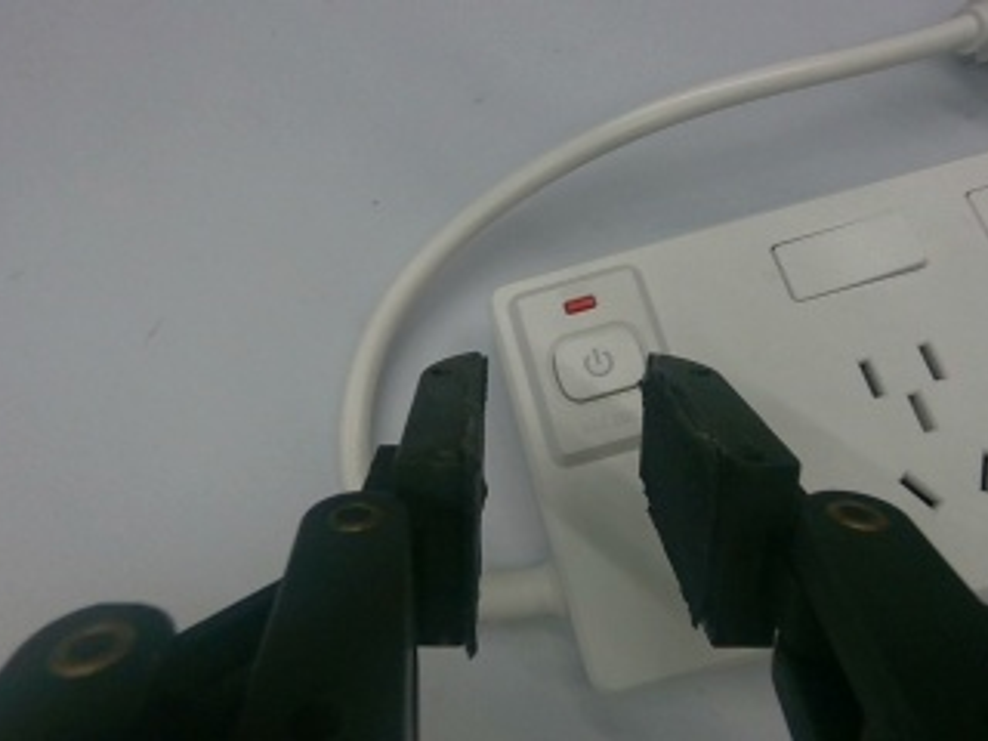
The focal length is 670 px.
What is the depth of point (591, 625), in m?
0.13
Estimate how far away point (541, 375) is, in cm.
14.1
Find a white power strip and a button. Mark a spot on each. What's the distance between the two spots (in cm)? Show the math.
White power strip: pixel (921, 313), depth: about 13.8 cm
Button: pixel (600, 359), depth: about 13.9 cm
Offset across the image: about 6.7 cm
Depth offset = 13.9 - 13.8 = 0.1 cm
Distance = sqrt(offset across the image^2 + depth offset^2) = sqrt(6.7^2 + 0.1^2) = 6.7 cm
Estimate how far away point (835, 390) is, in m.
0.14
